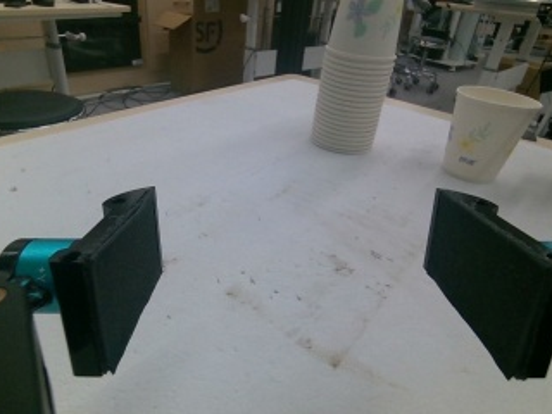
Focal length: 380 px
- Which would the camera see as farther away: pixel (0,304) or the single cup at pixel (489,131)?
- Depth comparison of pixel (0,304) and the single cup at pixel (489,131): the farther is the single cup at pixel (489,131).
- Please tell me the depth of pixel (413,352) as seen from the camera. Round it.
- From the look of it, pixel (413,352) is 0.20 m from the camera.
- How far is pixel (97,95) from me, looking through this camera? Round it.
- From the lens, pixel (97,95) is about 2.47 m away.
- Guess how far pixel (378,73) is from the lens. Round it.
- From where the picture was taken, pixel (378,73) is about 0.38 m away.
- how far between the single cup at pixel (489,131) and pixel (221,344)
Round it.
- Measured in 3D, the distance from the single cup at pixel (489,131) to pixel (221,344) is 0.31 m.
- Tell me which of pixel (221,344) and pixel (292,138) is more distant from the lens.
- Comparing pixel (221,344) with pixel (292,138), the object at greater depth is pixel (292,138).
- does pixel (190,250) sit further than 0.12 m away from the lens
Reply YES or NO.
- YES.
